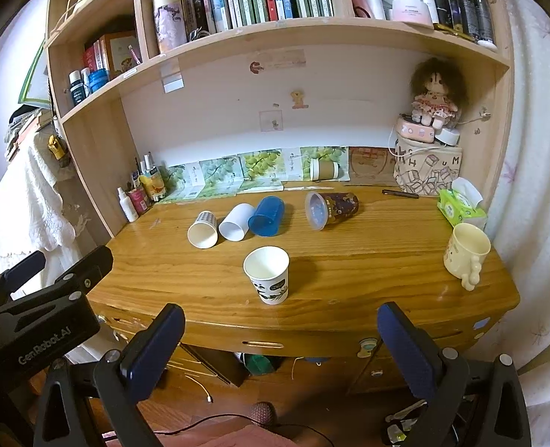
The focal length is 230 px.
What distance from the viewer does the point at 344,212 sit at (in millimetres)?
512

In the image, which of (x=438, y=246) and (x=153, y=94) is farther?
(x=153, y=94)

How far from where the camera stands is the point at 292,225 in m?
0.560

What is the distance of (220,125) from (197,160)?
16.1 centimetres

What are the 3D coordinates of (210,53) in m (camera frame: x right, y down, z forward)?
(-0.196, -0.511, 0.535)

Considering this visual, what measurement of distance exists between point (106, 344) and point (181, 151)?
81.1 centimetres

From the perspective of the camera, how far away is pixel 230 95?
24.74 inches

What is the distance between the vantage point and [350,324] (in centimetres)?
33.2

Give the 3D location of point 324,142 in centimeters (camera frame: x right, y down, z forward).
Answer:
(15.3, -25.5, 68.6)

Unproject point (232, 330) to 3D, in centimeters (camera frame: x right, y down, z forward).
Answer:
(-7.7, 18.8, 37.4)

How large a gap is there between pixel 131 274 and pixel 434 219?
79.4 cm

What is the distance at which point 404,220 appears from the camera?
1.682ft

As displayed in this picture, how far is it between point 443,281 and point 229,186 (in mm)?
693

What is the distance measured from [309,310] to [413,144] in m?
0.495

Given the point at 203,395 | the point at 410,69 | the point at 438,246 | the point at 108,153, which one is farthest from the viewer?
the point at 203,395

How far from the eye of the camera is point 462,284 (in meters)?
0.318

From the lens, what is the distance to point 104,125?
1.901 ft

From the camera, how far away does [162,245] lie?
1.885 feet

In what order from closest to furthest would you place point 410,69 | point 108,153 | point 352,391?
point 410,69 < point 108,153 < point 352,391

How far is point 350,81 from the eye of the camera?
0.553 meters

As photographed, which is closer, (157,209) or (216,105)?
(216,105)

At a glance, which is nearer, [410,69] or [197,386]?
[410,69]

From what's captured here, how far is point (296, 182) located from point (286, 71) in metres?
0.356
